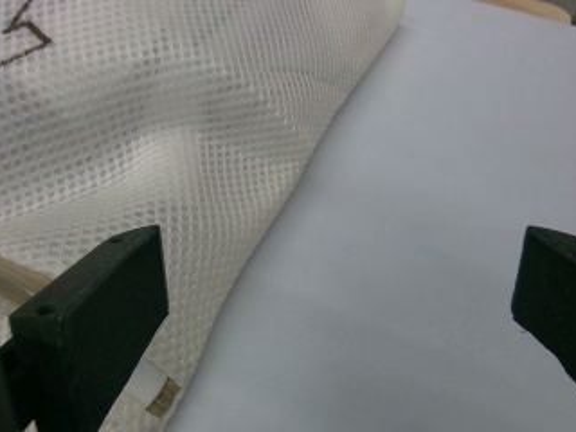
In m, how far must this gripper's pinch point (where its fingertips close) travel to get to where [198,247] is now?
0.057

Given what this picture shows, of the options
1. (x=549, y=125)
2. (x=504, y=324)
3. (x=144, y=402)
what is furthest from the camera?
(x=549, y=125)

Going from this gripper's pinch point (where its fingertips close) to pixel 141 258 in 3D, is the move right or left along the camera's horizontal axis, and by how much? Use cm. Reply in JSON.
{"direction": "left", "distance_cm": 4.5}

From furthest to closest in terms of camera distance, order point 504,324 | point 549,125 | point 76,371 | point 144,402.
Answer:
point 549,125, point 504,324, point 144,402, point 76,371

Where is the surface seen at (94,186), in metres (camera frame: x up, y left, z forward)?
(0.011, 0.073, 0.151)

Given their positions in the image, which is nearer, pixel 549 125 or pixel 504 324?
pixel 504 324

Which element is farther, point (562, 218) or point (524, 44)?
point (524, 44)

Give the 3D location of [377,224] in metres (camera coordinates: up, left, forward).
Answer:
(-0.004, -0.042, 0.182)

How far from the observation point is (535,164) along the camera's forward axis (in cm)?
21.0

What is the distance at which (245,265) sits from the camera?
0.166 metres

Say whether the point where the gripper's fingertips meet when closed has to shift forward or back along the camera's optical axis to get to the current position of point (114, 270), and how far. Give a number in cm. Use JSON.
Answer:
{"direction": "back", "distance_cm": 3.7}

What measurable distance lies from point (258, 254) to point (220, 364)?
0.047 meters

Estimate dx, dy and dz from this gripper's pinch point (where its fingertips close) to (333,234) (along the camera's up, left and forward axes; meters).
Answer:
(-0.002, -0.007, 0.065)

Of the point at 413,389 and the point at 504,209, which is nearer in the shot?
the point at 413,389

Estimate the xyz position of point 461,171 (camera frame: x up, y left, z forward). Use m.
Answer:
(0.023, -0.092, 0.204)

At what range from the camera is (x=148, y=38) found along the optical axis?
0.157 metres

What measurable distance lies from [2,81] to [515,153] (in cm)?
24.0

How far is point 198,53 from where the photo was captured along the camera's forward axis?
164 millimetres

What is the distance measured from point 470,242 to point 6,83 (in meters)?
0.196

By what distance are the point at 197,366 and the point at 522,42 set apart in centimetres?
31.5

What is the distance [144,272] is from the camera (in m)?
0.086

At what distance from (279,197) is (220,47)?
0.227ft

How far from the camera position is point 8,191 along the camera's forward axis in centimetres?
14.6

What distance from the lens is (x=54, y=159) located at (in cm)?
14.8

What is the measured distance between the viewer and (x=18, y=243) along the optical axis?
5.12 inches

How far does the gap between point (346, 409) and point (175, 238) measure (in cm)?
8.5

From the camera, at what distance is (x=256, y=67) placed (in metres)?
0.175
